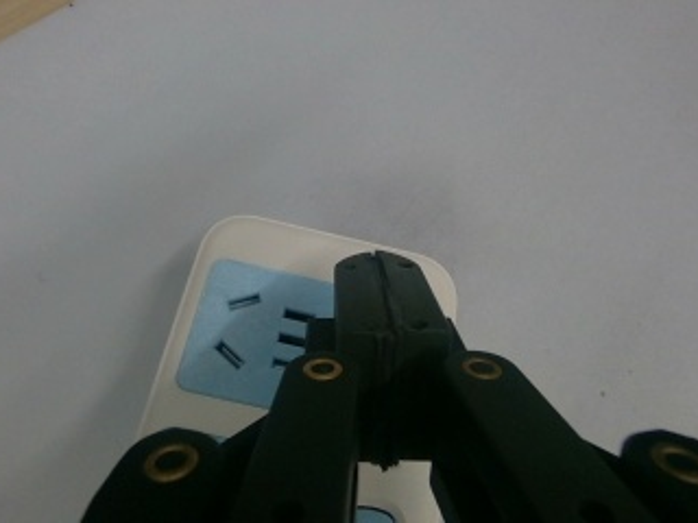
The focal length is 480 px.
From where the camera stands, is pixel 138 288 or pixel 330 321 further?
pixel 138 288

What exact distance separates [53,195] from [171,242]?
4.2 cm

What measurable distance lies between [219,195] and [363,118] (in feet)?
0.213

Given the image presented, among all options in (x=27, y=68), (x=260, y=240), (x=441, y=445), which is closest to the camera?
(x=441, y=445)

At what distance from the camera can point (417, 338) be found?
78mm

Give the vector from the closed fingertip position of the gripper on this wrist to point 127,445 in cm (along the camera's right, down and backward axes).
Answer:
(-6.6, 4.3, -1.3)

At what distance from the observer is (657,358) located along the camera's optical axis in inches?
6.56

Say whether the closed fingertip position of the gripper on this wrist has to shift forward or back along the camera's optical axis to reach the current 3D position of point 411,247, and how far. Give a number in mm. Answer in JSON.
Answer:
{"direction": "forward", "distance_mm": 53}

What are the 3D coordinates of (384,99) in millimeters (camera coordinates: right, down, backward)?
(14, -66, -192)

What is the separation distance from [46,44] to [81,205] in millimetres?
74

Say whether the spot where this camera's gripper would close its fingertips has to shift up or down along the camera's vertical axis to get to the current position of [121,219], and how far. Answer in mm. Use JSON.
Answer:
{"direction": "up", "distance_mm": 21}

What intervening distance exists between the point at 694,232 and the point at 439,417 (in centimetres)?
17.3

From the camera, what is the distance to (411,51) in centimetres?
20.5

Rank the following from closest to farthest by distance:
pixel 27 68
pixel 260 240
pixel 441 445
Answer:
pixel 441 445, pixel 260 240, pixel 27 68

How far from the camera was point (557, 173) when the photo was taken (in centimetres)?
19.2

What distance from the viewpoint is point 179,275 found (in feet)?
0.485

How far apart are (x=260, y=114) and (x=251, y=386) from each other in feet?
0.361

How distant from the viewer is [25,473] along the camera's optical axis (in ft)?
0.393

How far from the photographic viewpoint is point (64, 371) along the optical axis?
131 mm

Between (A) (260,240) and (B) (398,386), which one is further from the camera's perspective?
(A) (260,240)

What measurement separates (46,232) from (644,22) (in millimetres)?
281

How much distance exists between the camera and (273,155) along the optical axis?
0.564 feet

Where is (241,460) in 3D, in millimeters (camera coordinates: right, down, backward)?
(-14, 26, -61)

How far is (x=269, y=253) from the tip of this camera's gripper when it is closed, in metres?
0.029

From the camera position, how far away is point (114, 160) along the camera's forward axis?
16.0 cm

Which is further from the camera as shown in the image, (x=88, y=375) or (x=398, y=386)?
(x=88, y=375)

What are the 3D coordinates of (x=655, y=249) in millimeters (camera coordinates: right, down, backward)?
(117, -5, -185)
